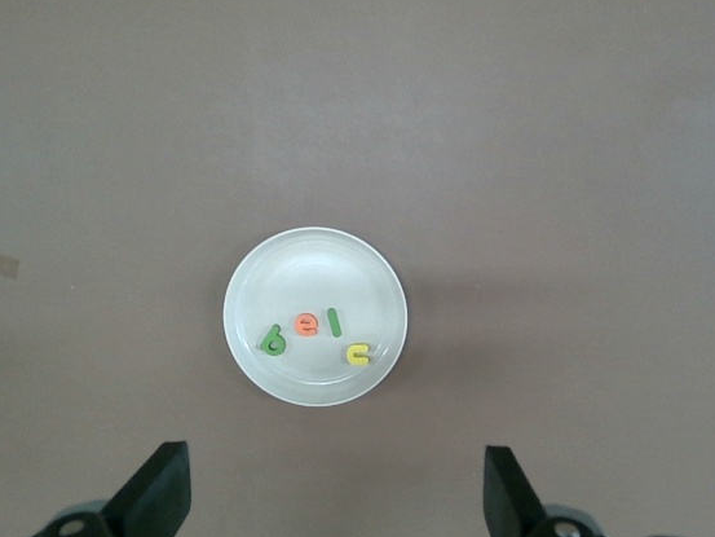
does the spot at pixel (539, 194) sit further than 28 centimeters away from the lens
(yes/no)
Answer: yes
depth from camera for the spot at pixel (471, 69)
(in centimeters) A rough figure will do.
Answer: 52 centimeters
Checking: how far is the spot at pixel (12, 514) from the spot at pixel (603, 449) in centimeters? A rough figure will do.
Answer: 72 centimeters
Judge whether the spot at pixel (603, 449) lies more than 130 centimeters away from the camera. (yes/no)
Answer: no
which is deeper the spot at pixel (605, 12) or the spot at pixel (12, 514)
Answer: the spot at pixel (12, 514)
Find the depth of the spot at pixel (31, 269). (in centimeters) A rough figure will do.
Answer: 57 centimeters
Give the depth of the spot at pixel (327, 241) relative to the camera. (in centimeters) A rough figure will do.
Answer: 55 centimeters
